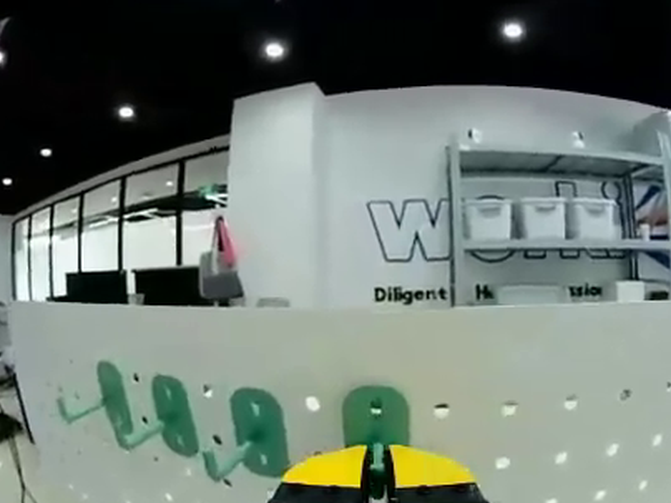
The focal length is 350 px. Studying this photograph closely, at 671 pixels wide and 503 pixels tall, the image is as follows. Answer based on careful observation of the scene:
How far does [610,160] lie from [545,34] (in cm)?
112.7

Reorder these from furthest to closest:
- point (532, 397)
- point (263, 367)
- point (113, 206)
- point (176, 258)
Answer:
point (113, 206) → point (176, 258) → point (263, 367) → point (532, 397)

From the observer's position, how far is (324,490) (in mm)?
71

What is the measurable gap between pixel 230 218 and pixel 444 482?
2687 millimetres

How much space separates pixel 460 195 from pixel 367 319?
185.1 centimetres

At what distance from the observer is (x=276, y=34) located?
2.36 m

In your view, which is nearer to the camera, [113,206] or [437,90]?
[437,90]

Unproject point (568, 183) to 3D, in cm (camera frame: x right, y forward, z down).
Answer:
(170.9, 216.7, -55.5)

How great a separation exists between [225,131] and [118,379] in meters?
3.81

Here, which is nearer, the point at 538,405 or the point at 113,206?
the point at 538,405

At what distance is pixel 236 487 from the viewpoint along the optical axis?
0.462ft

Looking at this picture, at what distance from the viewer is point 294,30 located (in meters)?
2.33

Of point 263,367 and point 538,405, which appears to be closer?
point 538,405

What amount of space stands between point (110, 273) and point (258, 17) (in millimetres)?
2223

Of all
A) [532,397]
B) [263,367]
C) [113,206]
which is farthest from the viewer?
[113,206]

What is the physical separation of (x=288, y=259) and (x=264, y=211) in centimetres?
40.1

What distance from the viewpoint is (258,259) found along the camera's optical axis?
99.82 inches

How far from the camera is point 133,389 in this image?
159 mm

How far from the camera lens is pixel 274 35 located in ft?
7.79

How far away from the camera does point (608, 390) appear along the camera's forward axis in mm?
98

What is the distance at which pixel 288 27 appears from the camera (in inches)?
90.38

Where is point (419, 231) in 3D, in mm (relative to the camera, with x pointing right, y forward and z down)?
(600, 2478, -148)

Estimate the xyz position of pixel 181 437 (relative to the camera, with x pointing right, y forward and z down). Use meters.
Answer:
(-0.082, 0.150, 0.092)
